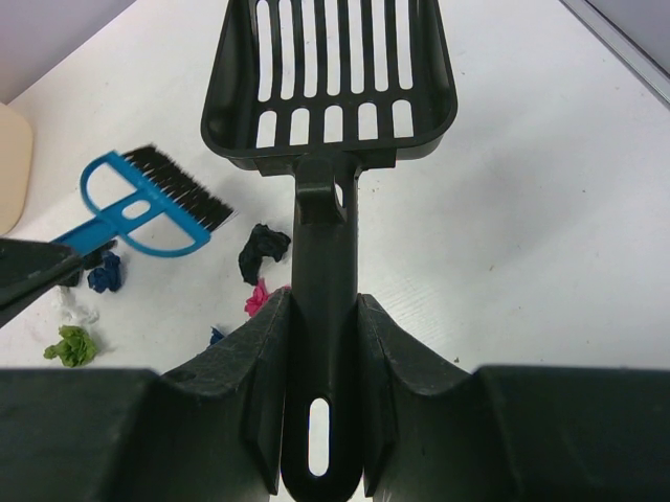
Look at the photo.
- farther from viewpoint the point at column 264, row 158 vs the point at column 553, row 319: the point at column 553, row 319
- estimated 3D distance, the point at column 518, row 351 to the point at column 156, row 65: 50 centimeters
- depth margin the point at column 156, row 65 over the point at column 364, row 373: 39 centimeters
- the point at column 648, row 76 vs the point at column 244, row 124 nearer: the point at column 244, row 124
